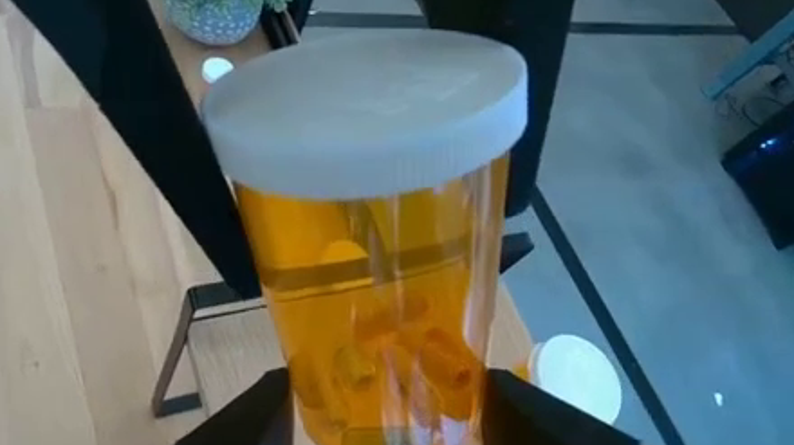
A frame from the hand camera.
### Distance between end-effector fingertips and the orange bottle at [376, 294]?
Distance from the claw tips to the orange bottle at [376, 294] is estimated at 3.3 centimetres.

